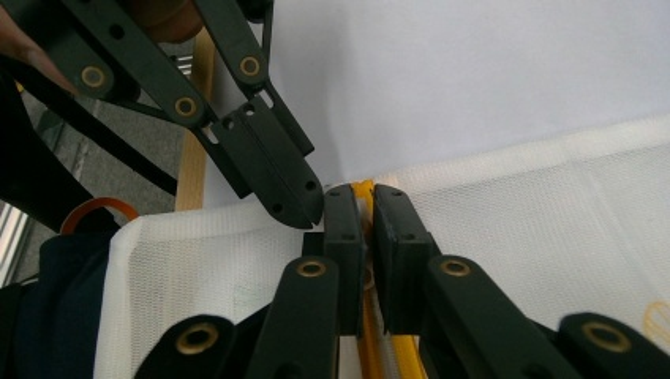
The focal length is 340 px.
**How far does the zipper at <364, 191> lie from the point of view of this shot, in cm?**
~10.6 cm.

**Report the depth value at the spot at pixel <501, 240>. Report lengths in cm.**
~10.7 cm.

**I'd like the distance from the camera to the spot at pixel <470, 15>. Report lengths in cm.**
~15.9 cm.

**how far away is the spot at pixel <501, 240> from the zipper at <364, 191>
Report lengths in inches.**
~1.8 in.

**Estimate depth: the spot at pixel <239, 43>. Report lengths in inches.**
~3.6 in.

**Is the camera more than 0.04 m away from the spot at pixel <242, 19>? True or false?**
True.

